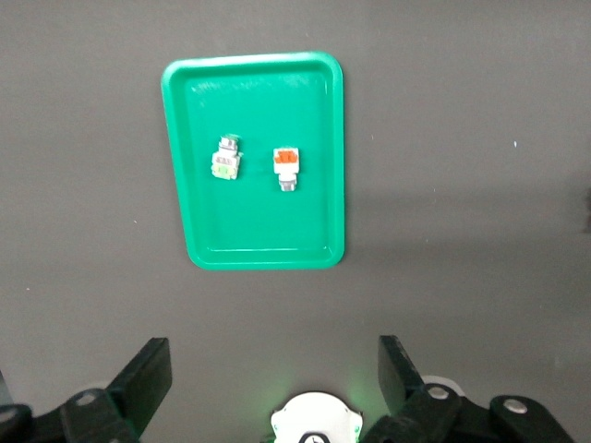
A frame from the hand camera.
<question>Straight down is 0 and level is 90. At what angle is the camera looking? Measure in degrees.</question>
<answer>19</answer>
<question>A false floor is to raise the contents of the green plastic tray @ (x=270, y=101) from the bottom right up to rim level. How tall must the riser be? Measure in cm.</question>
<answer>3</answer>
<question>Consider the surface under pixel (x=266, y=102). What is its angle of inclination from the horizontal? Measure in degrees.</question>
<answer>1</answer>
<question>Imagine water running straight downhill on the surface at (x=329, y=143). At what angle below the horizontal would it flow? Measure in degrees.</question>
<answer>57</answer>
